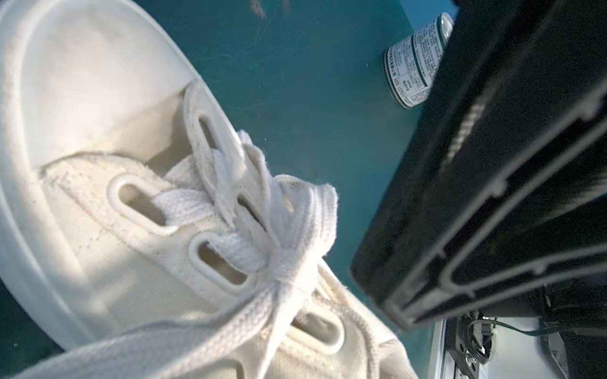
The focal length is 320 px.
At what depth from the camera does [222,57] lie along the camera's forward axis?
196 mm

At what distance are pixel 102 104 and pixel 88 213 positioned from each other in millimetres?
32

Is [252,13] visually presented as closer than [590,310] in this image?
Yes

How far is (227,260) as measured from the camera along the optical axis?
9.9 cm

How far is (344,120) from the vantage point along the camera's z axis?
0.29 m

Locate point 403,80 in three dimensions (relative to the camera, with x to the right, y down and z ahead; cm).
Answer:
(10.4, -11.0, 38.5)

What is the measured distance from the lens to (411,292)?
7.9 cm

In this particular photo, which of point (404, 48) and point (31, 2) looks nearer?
point (31, 2)

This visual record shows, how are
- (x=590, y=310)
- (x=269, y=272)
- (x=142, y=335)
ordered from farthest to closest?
(x=590, y=310), (x=269, y=272), (x=142, y=335)

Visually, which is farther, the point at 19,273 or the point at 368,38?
the point at 368,38

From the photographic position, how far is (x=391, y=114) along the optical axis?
0.38m

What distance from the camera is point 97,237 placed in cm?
8.2

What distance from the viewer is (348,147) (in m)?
0.29

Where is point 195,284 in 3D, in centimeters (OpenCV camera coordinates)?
(-3.4, 2.8, 9.4)

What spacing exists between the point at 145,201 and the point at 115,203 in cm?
1.0

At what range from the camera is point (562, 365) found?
0.69 metres

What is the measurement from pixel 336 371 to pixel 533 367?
2.181 feet

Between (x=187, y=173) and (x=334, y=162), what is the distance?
0.17 meters

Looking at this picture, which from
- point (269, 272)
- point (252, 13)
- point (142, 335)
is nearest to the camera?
point (142, 335)

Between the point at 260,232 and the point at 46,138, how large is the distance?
69mm

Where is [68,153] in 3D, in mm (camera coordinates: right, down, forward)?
(-68, -10, 81)

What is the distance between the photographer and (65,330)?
79mm
